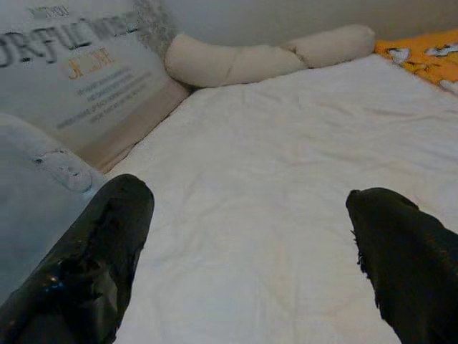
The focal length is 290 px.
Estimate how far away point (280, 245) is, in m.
0.349
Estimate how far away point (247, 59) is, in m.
1.016
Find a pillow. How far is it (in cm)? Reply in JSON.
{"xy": [346, 43], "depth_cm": 94.9}
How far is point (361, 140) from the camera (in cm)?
52.4
